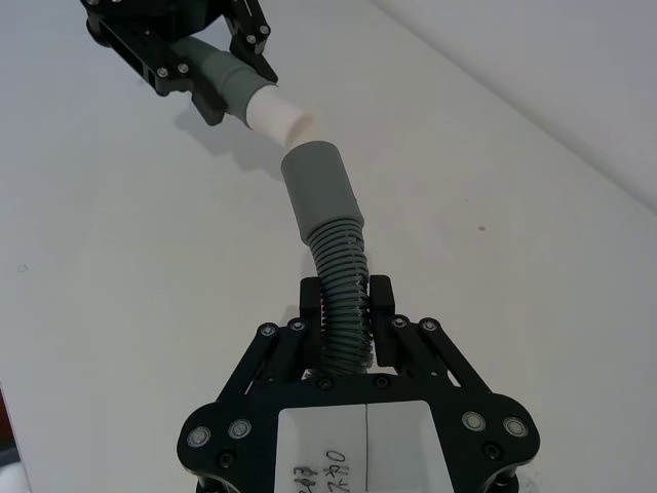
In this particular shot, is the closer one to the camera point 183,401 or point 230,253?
point 183,401

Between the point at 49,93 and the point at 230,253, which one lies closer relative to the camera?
the point at 230,253

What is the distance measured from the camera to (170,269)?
0.874 feet

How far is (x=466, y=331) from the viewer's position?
257mm

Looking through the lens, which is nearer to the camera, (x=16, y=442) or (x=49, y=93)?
(x=16, y=442)

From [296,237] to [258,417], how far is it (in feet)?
0.611

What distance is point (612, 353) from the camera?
0.256 metres

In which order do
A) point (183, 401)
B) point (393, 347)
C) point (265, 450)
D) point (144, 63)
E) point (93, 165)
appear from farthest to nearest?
point (93, 165)
point (183, 401)
point (144, 63)
point (393, 347)
point (265, 450)

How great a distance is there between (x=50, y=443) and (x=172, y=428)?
6.2cm

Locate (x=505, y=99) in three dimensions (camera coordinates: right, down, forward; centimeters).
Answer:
(16.9, -14.3, 38.8)

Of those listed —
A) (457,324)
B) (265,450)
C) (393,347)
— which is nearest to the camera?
(265,450)

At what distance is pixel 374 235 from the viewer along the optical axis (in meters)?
0.291

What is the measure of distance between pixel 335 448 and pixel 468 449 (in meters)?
0.033

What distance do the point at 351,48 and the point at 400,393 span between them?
0.386 meters

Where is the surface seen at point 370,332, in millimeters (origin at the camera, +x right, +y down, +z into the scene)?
(16, 34, 160)

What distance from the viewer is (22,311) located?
0.245m

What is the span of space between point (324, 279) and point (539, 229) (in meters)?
0.216

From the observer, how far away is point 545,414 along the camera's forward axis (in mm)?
233

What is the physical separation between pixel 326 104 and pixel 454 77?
0.447 feet

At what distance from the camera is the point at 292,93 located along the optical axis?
1.206 ft

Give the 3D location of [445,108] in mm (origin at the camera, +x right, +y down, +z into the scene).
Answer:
(106, -128, 372)

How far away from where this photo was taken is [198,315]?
9.86 inches

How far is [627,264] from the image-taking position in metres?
0.293
